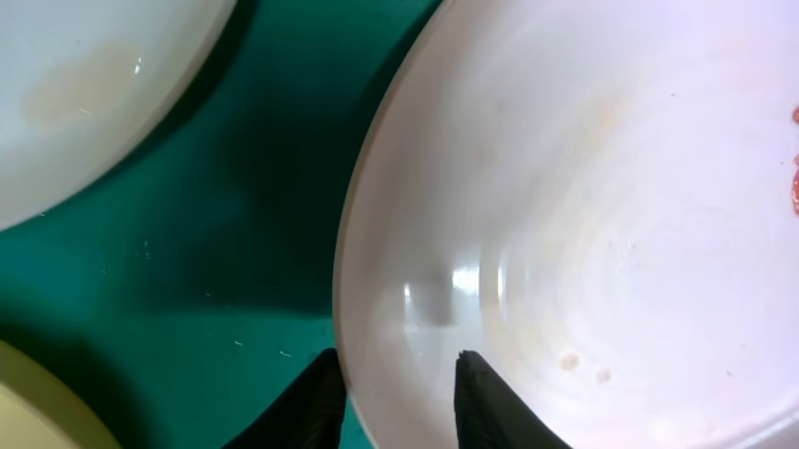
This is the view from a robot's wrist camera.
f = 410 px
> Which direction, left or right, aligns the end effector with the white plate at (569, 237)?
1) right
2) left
1)
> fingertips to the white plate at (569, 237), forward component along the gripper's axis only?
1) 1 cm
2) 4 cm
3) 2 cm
3)
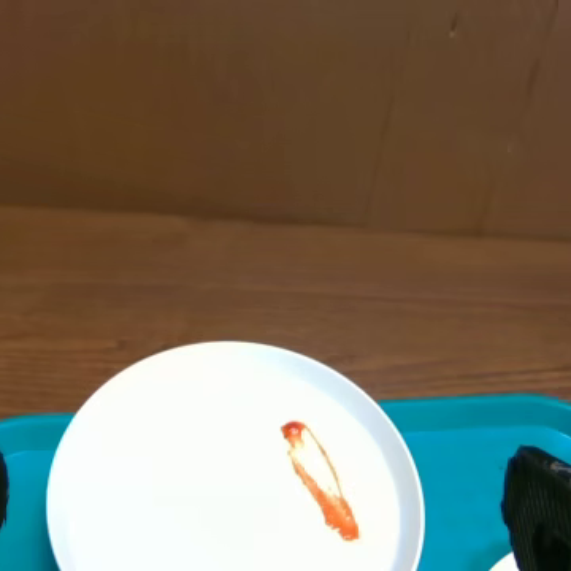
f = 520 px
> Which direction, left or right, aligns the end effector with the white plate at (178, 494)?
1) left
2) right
1)
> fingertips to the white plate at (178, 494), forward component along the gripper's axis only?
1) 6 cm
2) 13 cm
2)
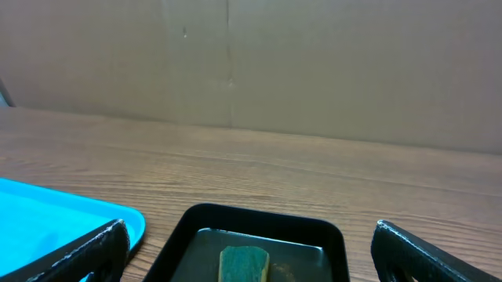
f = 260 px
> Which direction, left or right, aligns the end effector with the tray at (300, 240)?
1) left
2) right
2)
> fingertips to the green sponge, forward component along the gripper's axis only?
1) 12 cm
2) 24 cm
1)
